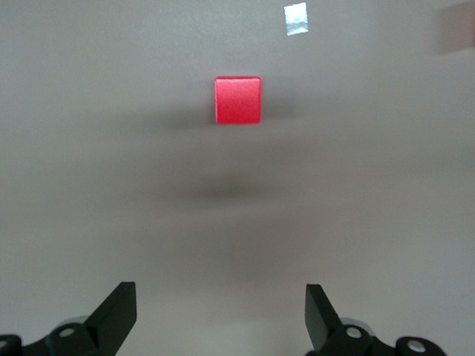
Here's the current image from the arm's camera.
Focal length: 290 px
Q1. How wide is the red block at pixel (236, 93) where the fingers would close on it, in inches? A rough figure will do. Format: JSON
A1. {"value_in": 2}

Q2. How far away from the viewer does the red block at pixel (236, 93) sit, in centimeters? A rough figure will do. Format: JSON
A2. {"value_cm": 31}

